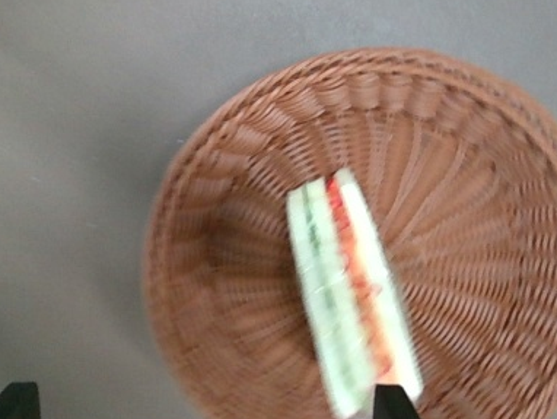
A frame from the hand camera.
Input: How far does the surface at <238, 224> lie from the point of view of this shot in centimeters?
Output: 39.9
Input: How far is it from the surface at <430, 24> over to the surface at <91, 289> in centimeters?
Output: 30.9
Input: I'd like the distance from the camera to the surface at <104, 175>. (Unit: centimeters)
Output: 40.7
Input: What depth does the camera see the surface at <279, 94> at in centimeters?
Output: 33.9
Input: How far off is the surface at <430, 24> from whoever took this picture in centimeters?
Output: 38.1
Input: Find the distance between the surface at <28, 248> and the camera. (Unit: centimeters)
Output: 42.0
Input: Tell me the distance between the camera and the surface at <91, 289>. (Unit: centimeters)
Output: 42.5
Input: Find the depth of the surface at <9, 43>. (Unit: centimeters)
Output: 39.0
